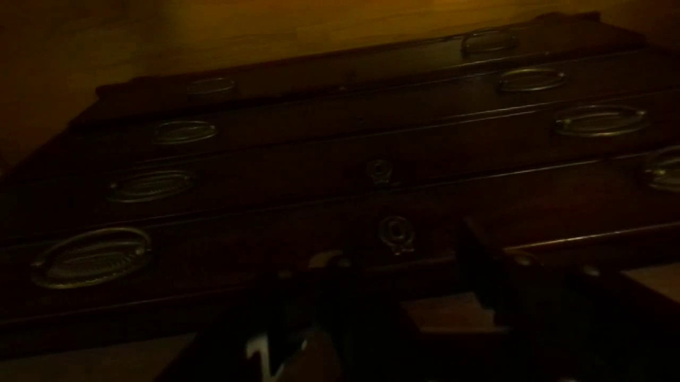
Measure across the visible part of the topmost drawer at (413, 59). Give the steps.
Real span ≈ 98.4 cm
Endpoints: (86, 109), (618, 28)
Span in the image = sqrt((618 - 86)^2 + (109 - 28)^2) = 538 px
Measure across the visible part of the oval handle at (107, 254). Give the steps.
Real span ≈ 9.9 cm
Endpoints: (31, 271), (150, 245)
Span in the image = sqrt((150 - 31)^2 + (271 - 245)^2) = 122 px
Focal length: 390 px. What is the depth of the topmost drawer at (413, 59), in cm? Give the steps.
Depth = focal length * real span / span in the image = 390 * 98.4 / 538 = 71.3 cm
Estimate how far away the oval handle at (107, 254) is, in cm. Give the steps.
Depth = focal length * real span / span in the image = 390 * 9.9 / 122 = 31.6 cm
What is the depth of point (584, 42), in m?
0.666
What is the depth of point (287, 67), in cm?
76.4
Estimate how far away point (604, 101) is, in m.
0.476
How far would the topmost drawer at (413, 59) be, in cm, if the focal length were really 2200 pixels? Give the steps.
Depth = focal length * real span / span in the image = 2200 * 98.4 / 538 = 402.4 cm
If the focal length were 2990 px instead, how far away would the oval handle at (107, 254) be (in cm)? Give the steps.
Depth = focal length * real span / span in the image = 2990 * 9.9 / 122 = 242.6 cm
